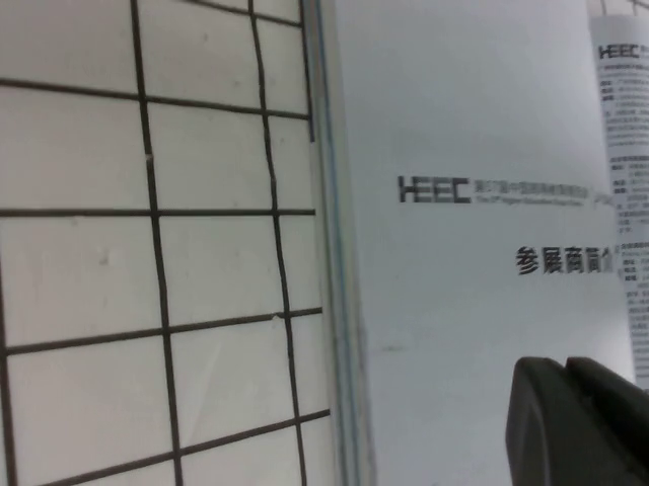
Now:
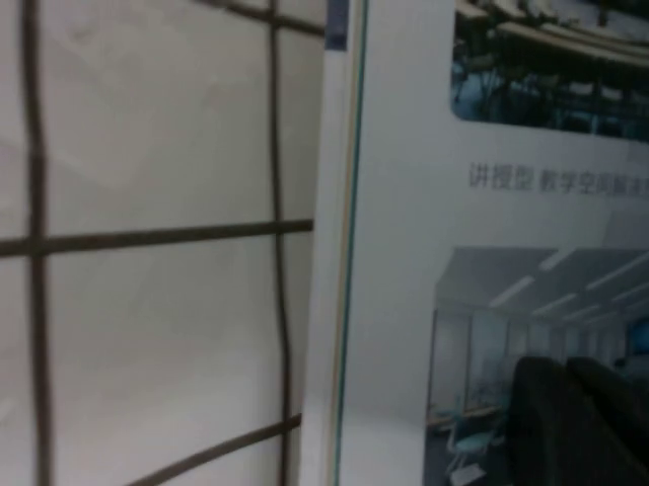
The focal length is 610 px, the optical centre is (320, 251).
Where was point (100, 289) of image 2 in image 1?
[305, 258]
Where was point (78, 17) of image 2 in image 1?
[292, 141]
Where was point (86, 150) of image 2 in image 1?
[298, 197]
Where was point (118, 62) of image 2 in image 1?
[308, 158]
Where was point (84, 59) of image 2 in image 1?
[295, 158]
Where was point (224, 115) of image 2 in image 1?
[356, 178]
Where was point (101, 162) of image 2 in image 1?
[304, 202]
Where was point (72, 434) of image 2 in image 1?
[297, 321]
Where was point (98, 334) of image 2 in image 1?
[305, 278]
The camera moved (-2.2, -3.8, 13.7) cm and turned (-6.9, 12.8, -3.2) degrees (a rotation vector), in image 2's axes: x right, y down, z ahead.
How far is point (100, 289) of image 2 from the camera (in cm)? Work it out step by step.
Same point in image 1: (305, 258)
Lens distortion: small
Corrected for the turn = (305, 258) rotated by (6.9, -12.8, 3.2) degrees = (167, 178)
Disparity in y = 178 - 289 = -111 px
Pixels from centre = 178 - 251 = -73 px
Depth = (focal length * move down - pixels from centre * move ahead) / disparity = (610 * (-3.8) - (-73) * 13.7) / (-111) = (-2318 - (-1000.1)) / (-111) = -1317.9 / (-111) = 11.9 cm
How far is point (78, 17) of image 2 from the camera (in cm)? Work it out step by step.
Same point in image 1: (292, 141)
Lens distortion: small
Corrected for the turn = (292, 141) rotated by (6.9, -12.8, 3.2) degrees = (157, 52)
Disparity in x = 157 - 78 = 79 px
Pixels from centre = 157 - 320 = -163 px
Depth = (focal length * move right - pixels from centre * move ahead) / disparity = (610 * (-2.2) - (-163) * 13.7) / 79 = (-1342 - (-2233.1)) / 79 = 891.1 / 79 = 11.3 cm
